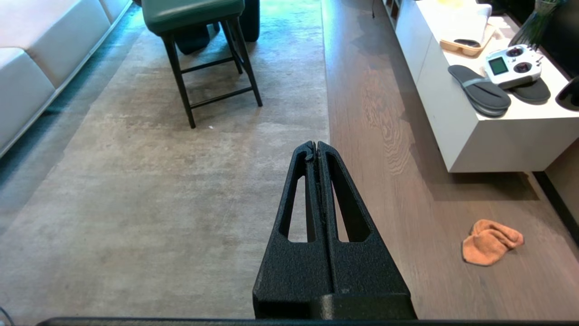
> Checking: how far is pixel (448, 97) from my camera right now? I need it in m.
roughly 1.18 m
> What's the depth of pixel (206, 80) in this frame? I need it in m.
roughly 1.89 m
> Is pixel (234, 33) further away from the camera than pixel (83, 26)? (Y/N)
N
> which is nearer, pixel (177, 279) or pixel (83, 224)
pixel (177, 279)
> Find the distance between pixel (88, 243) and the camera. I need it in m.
roughly 1.23 m
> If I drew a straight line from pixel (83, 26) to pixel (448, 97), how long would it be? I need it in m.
roughly 2.19 m
